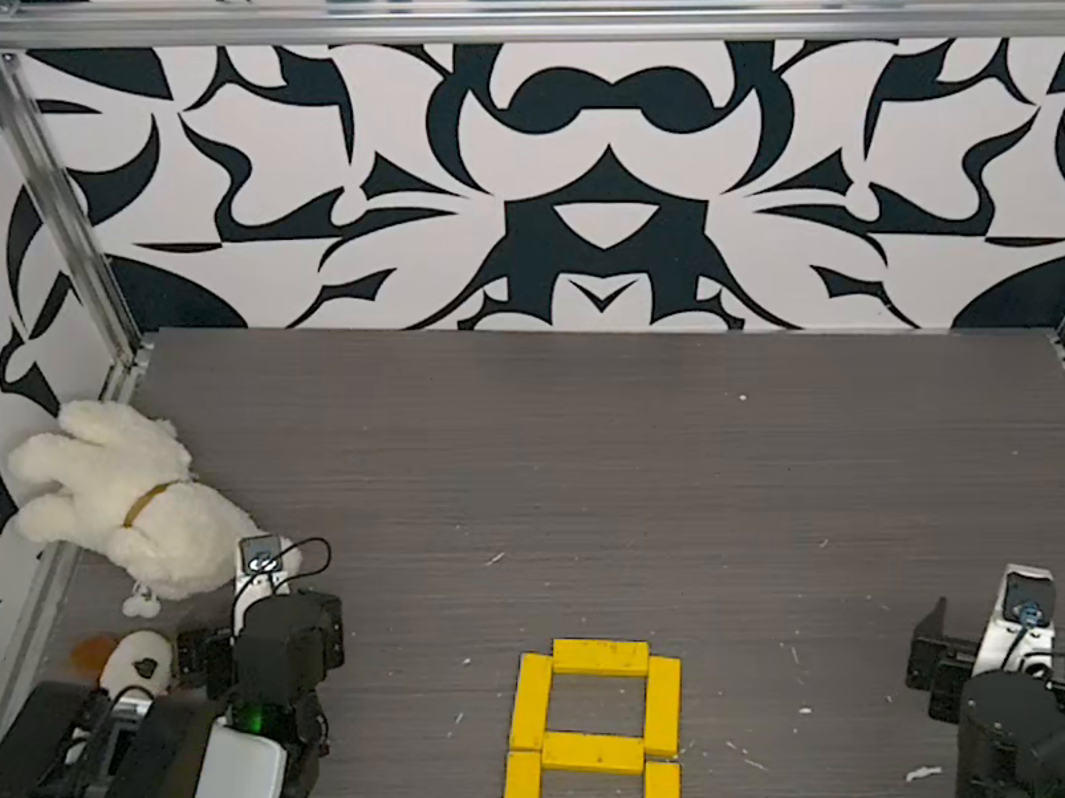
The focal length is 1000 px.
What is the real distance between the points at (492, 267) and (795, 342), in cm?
38.9
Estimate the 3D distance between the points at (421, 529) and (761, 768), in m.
0.411
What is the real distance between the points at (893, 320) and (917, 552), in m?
0.343
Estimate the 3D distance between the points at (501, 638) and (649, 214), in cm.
50.6
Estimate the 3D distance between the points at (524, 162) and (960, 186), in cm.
48.5
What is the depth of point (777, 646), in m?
0.976
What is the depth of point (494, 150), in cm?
107.9
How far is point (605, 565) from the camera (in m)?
1.032
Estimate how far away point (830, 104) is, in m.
1.044
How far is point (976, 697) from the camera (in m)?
0.647
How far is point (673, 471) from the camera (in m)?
1.105
